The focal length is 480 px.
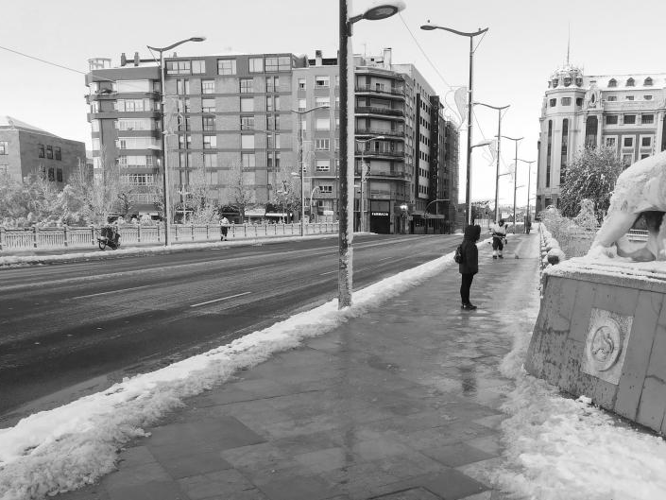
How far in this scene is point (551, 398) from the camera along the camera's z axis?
3890mm

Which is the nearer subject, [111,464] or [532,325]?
[111,464]

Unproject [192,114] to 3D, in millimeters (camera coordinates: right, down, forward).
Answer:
(-21052, -20346, 73639)

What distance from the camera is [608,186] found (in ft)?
148

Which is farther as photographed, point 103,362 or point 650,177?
point 103,362

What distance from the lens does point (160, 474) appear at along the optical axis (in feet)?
10.1

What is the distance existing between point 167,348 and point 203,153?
7138cm

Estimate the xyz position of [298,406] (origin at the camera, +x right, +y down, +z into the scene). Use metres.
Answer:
(-0.29, 1.35, 4.13)

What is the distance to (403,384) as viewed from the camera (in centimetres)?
466

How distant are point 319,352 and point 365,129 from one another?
66.6 metres

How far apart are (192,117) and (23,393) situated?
244 ft

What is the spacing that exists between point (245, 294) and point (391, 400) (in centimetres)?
754

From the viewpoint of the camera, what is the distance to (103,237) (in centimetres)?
2589

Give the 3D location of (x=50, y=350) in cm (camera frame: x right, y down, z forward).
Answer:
(-375, 134, 666)

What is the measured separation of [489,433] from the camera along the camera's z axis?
3505 mm

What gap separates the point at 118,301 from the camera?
10294mm

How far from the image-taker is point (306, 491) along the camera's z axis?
2828 mm

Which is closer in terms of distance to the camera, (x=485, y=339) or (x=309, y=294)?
(x=485, y=339)

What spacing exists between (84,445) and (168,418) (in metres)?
0.72

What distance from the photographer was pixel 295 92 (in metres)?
70.4

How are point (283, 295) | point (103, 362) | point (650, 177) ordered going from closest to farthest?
point (650, 177) → point (103, 362) → point (283, 295)

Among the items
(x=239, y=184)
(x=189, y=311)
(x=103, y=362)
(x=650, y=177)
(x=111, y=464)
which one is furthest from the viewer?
(x=239, y=184)

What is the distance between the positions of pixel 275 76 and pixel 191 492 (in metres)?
73.9
